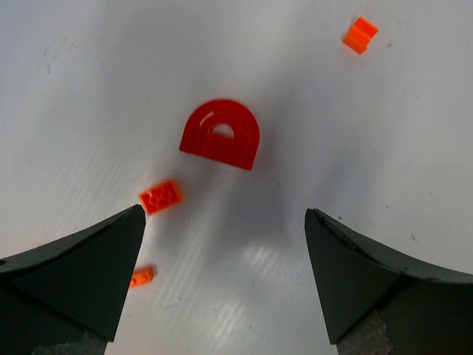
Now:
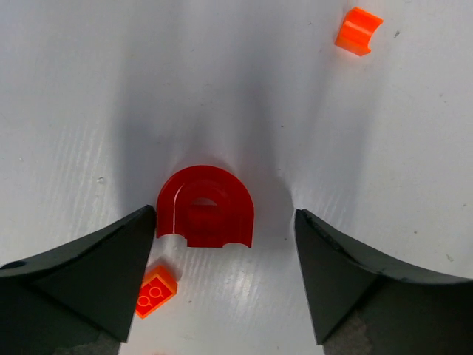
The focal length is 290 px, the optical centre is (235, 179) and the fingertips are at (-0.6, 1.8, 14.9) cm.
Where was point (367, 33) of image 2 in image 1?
[367, 37]
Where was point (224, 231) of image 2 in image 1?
[232, 154]
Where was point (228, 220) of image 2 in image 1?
[237, 145]
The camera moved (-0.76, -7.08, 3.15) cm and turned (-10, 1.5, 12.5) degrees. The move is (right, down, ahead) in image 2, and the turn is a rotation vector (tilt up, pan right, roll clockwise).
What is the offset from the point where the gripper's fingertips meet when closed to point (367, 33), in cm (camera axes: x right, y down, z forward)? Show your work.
Match in image 1: (367, 37)
Lens distortion: small
Without the rotation = (367, 37) rotated by (10, -1.5, -12.5) degrees = (330, -59)
Shift in y = -59 − 33 = -92 px
Pixels from centre = -59 − 179 = -238 px
Depth = (focal length × move down − pixels from centre × move ahead) / shift = (290 × (-7.08) − (-238) × 3.15) / (-92) = (-2053.2 − (-749.7)) / (-92) = -1303.5 / (-92) = 14.2 cm
Right of the camera = (x − centre x) × depth / focal length = (367 − 235) × 14.2 / 290 = 6.5 cm
Down from the camera = (y − centre y) × depth / focal length = (33 − 179) × 14.2 / 290 = -7.1 cm
Offset = (right, down, depth) − fingertips = (6.5, -7.1, 14.2) − (-0.6, 1.8, 14.9) = (7.1, -8.9, -0.7) cm
Would closing now pinch that exact spot? no
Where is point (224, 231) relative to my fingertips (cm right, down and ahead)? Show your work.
Match in image 1: (232, 154)
Lens distortion: small
Without the rotation = (232, 154) rotated by (10, -1.5, -12.5) degrees = (213, 104)
Shift in y = 104 − 231 = -127 px
Pixels from centre = 104 − 179 = -75 px
Depth = (focal length × move down − pixels from centre × move ahead) / shift = (290 × (-7.08) − (-75) × 3.15) / (-127) = (-2053.2 − (-236.25)) / (-127) = -1816.95 / (-127) = 14.3 cm
Right of the camera = (x − centre x) × depth / focal length = (224 − 235) × 14.3 / 290 = -0.5 cm
Down from the camera = (y − centre y) × depth / focal length = (231 − 179) × 14.3 / 290 = 2.6 cm
Offset = (right, down, depth) − fingertips = (-0.5, 2.6, 14.3) − (-0.6, 1.8, 14.9) = (0.1, 0.8, -0.6) cm
Would closing now pinch that exact spot? yes
